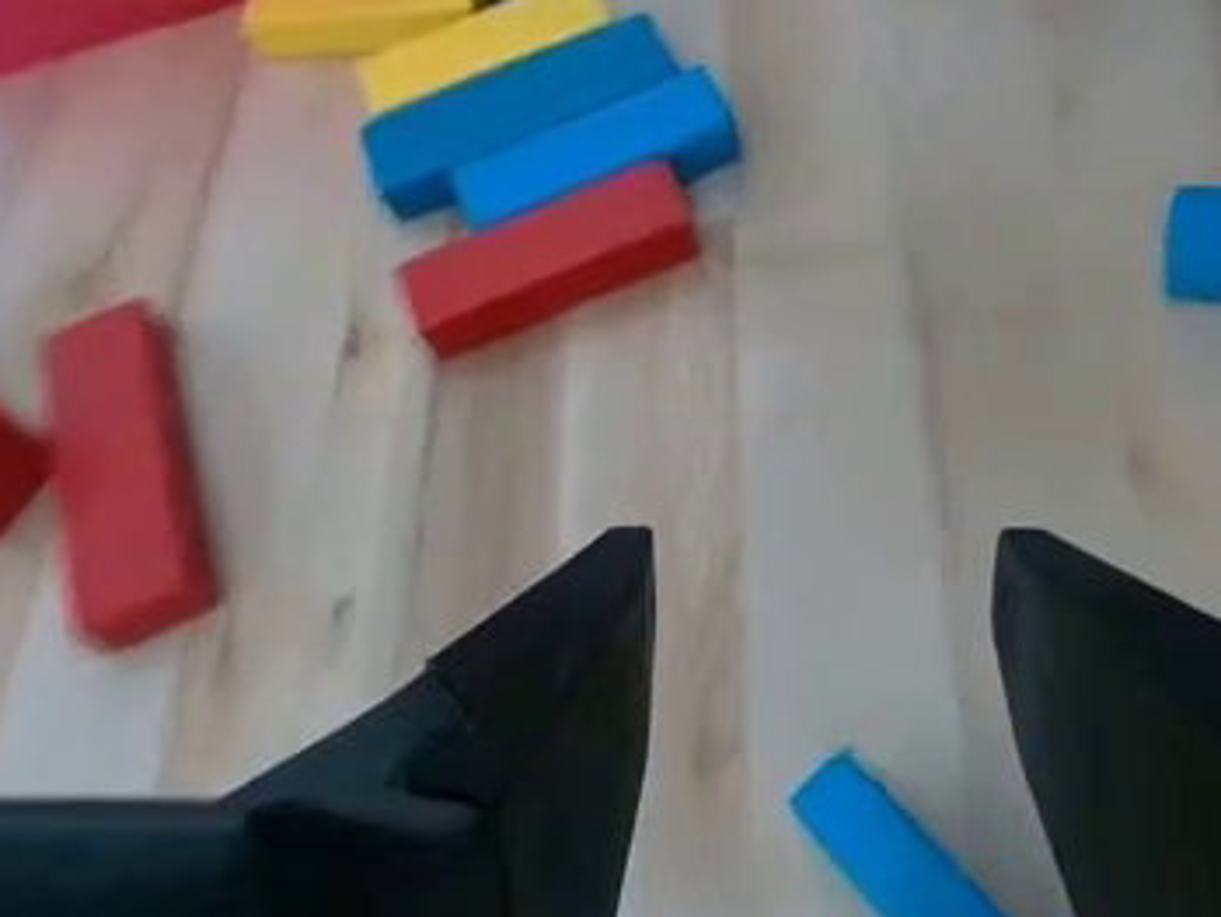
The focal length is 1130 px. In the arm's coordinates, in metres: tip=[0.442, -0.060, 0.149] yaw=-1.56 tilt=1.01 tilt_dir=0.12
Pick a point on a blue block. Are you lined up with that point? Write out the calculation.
Blue block: at (912, 883)
Where the gripper would land if lowered straight down: (895, 869)
Offset right in the image: about 0.003 m
Offset up in the image: about -0.003 m
Image right, in the arm's axes = (cos(yaw), sin(yaw)) = (cos(-1.56), sin(-1.56)) = (0.011, -1.000)
Image up, in the arm's axes = (-sin(yaw), cos(yaw)) = (1.000, 0.011)
Move = offset right * image right + offset up * image up = 0.003 * (0.011, -1.000) + (-0.003) * (1.000, 0.011) = (-0.003, -0.003) m
New position = tip + move = (0.442, -0.060) + (-0.003, -0.003) = (0.439, -0.063) m
Distance to move = sqrt((-0.003)^2 + (-0.003)^2) = 0.004 m
Lined up (within 0.02 m)? 0.004 < 0.02, so yes
